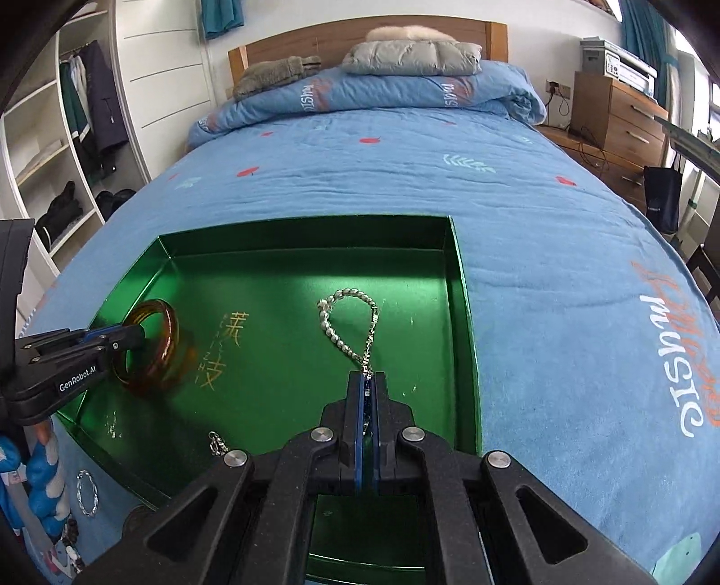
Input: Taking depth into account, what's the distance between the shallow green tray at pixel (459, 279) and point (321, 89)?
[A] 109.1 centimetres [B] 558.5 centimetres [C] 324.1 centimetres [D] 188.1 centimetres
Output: A
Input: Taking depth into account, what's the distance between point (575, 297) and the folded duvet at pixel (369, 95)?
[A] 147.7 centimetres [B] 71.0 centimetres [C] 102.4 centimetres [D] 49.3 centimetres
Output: C
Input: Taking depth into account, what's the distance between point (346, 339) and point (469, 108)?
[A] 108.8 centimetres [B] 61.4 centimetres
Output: A
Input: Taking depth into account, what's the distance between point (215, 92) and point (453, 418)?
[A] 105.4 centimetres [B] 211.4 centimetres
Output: B
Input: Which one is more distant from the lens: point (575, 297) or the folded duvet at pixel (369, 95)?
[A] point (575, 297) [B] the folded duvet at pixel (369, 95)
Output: B
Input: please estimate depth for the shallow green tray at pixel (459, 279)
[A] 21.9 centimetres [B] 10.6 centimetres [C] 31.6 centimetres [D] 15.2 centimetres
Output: D
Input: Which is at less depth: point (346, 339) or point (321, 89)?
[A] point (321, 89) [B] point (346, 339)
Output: B
